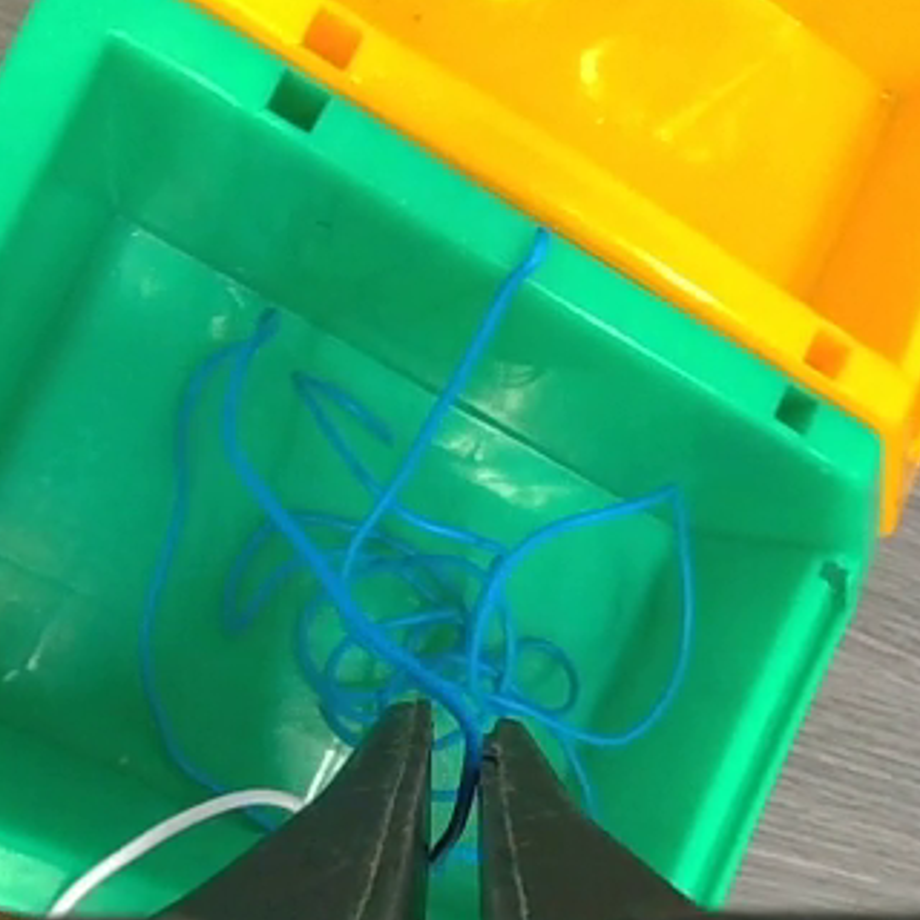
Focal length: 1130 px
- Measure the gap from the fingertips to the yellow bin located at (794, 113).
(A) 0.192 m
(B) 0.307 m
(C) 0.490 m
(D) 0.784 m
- A
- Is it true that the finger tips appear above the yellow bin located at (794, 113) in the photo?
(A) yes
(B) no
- B
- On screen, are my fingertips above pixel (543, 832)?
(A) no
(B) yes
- B
